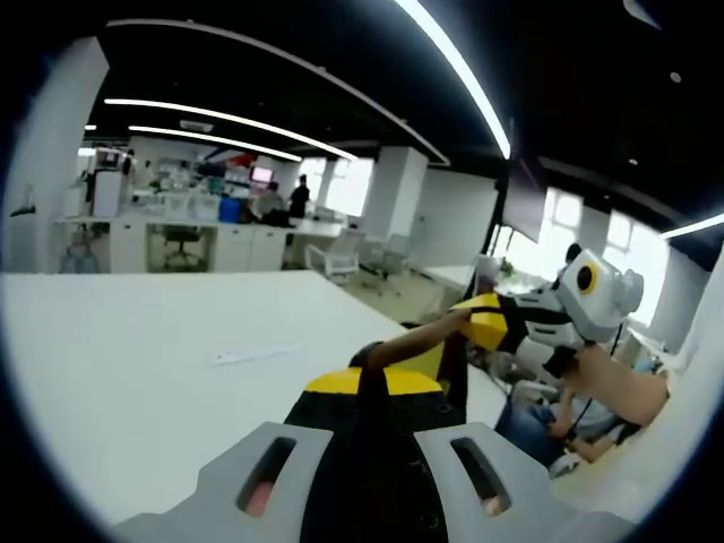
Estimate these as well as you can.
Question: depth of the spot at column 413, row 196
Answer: about 4.656m

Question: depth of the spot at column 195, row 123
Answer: about 3.808m

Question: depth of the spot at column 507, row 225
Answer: about 0.683m

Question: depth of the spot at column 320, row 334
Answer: about 0.776m

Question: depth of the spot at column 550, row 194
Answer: about 3.514m

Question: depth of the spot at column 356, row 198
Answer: about 5.686m

